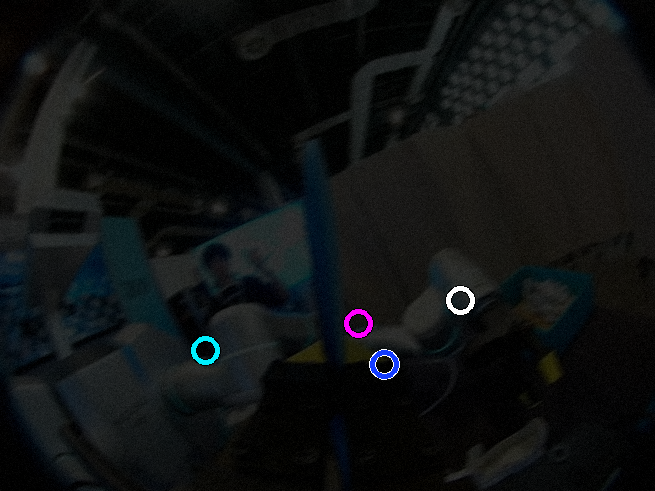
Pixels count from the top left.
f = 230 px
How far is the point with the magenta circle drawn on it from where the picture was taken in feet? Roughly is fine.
The camera is separated from the point with the magenta circle drawn on it by 7 feet.
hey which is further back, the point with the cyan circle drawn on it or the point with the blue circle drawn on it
Out of the point with the cyan circle drawn on it and the point with the blue circle drawn on it, the one further from the camera is the point with the cyan circle drawn on it.
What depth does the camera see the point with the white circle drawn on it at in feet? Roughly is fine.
In this image, the depth of the point with the white circle drawn on it is roughly 1 foot.
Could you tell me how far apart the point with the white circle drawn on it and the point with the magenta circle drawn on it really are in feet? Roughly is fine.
The distance separating the point with the white circle drawn on it and the point with the magenta circle drawn on it is roughly 6 feet.
